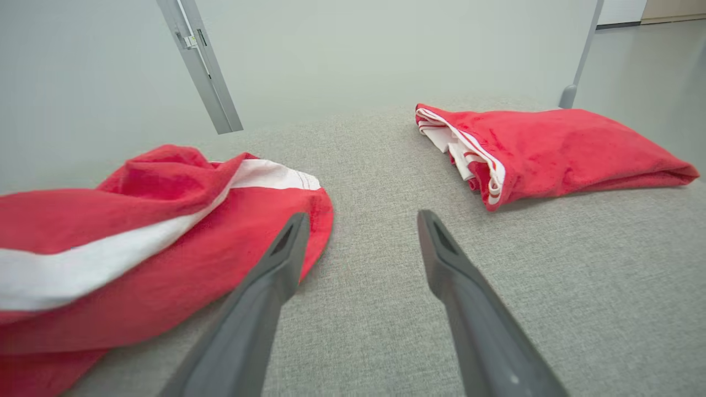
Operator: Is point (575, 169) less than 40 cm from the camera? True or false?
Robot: true
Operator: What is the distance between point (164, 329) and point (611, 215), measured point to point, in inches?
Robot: 12.9 in
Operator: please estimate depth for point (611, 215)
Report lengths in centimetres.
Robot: 20.5 cm
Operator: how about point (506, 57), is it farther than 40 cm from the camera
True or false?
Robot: true
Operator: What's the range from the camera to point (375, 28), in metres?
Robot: 0.632 m
